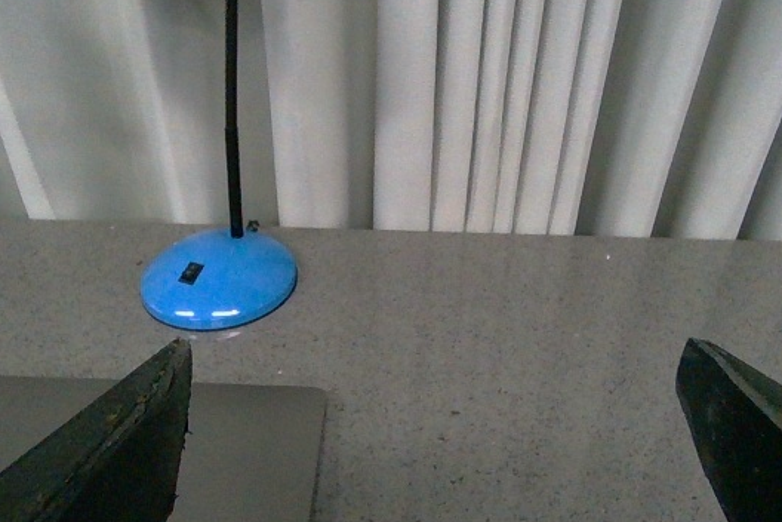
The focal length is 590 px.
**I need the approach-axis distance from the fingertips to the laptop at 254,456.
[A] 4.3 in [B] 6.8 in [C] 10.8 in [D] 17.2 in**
B

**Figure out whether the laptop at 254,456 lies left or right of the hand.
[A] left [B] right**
A

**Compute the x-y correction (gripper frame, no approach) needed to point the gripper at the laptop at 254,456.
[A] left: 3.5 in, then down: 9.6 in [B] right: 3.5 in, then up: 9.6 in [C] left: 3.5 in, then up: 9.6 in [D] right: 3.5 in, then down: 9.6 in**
A

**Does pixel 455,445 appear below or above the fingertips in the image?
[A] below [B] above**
A

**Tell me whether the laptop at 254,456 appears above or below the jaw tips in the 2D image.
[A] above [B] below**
B

